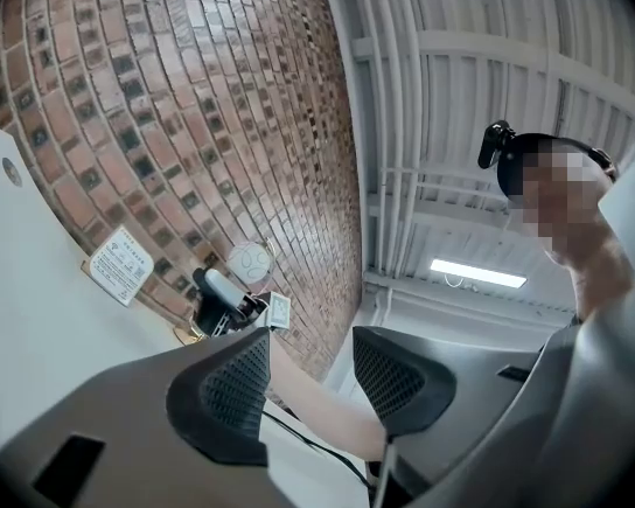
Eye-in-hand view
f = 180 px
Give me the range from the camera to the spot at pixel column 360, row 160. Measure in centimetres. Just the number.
133.3

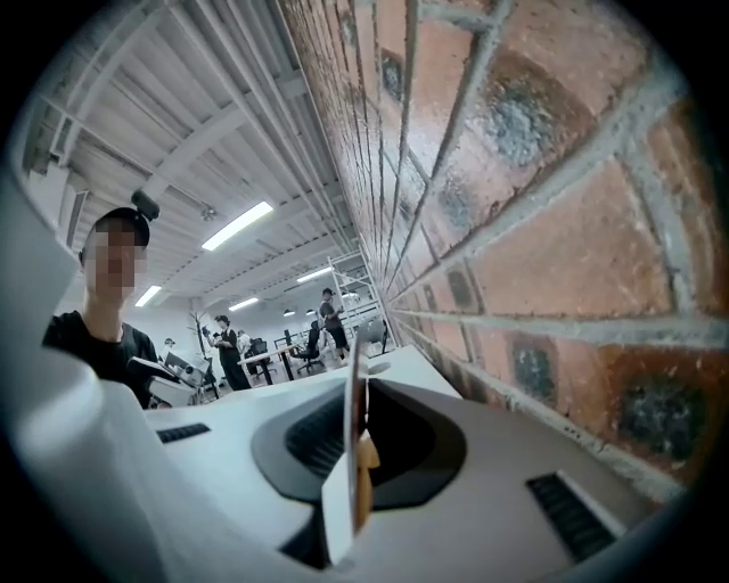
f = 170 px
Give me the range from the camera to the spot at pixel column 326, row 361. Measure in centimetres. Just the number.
383.2

